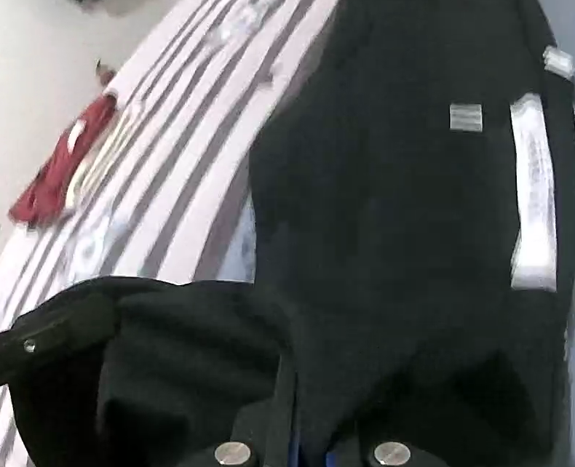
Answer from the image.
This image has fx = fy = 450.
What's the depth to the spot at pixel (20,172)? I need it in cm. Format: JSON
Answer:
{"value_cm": 216.6}
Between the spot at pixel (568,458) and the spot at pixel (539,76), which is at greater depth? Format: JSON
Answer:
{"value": "spot at pixel (539,76)"}
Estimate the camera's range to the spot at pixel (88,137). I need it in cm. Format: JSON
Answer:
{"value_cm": 84.0}
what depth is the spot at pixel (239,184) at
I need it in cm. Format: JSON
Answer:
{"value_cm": 49.5}
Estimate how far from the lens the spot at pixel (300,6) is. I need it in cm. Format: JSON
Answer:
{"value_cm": 73.3}
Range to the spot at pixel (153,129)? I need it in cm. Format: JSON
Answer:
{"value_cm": 78.5}
